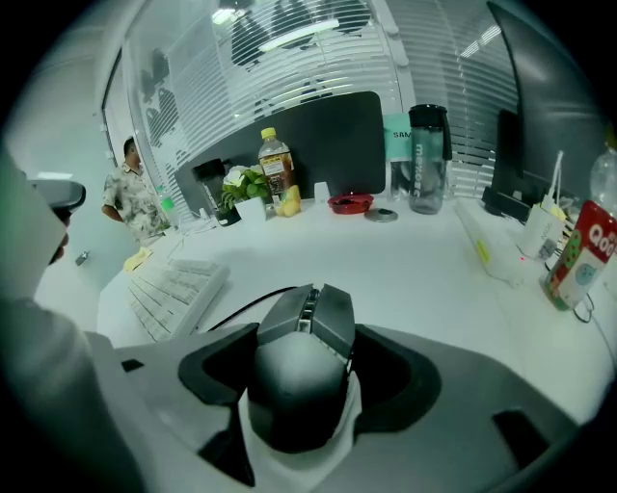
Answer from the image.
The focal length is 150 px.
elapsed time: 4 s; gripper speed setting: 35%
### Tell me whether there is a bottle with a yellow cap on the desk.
Yes, there is.

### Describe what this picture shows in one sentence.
A gripper holds a dark computer mouse over a white desk with a keyboard, bottles, a small plant and monitors, with window blinds behind and a person standing off to the left.

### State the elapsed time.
4 s

### Find the real distance, not the image one, between the surface at column 211, row 204 and the surface at column 402, row 324.
Around 487 mm.

### Which one's nearer, the dark grey wired mouse @ column 304, row 347 or the surface at column 402, row 324?
The dark grey wired mouse @ column 304, row 347.

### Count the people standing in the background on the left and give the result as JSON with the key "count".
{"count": 1}

### i need the depth for the surface at column 346, row 214
Around 297 mm.

### Which is nearer in depth, the surface at column 428, row 216 or the surface at column 211, row 204?
The surface at column 428, row 216.

